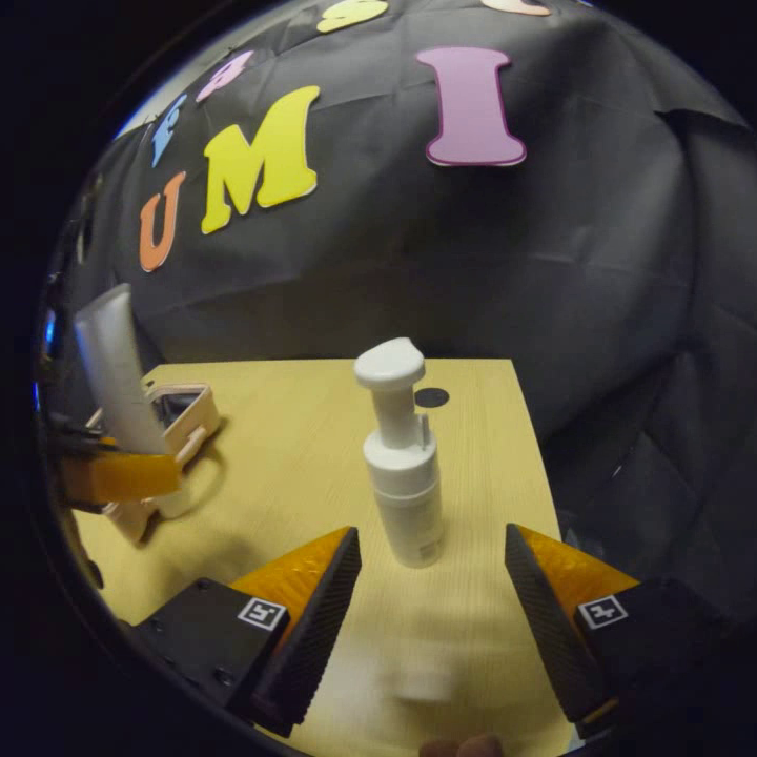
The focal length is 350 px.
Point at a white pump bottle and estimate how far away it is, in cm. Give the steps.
Pixel: (402, 464)
Opposite edges: (365, 458), (436, 448)
Size in pixels = √((436 - 365)² + (458 - 448)²) = 72 px
Real size ≈ 4.4 cm
Distance from the camera = focal length × real size / size in pixels = 350 × 4.4 / 72 = 21.4 cm
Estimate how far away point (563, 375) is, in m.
0.709
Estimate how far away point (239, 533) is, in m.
0.328
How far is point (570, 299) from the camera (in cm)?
60.2
